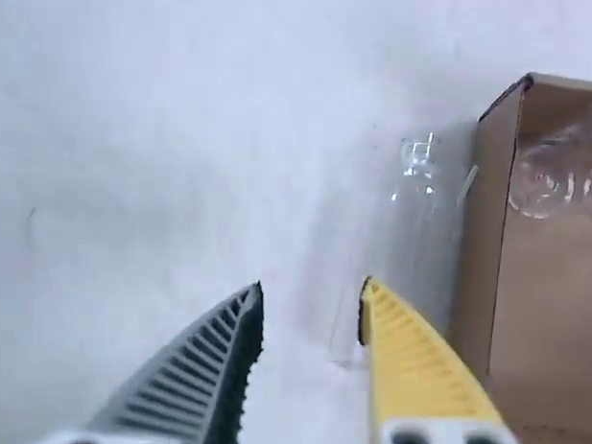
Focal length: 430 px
Q: how far between the surface at (575,405) and the surface at (570,117)
A. 6.6 cm B. 13.5 cm
A: B.
Q: how far between the surface at (403,362) and the surface at (194,381)
A. 4.5 cm B. 9.1 cm
A: A.
Q: how far between the surface at (172,210) and the surface at (244,221)
A. 2.3 cm B. 3.6 cm
A: B.
Q: Does the surface at (302,187) or the surface at (403,362) sit farther from the camera?
A. the surface at (403,362) B. the surface at (302,187)
A: B.
Q: Where along the depth axis is the surface at (172,210), counting from the camera?
A. 43.0 cm B. 21.6 cm
A: B.
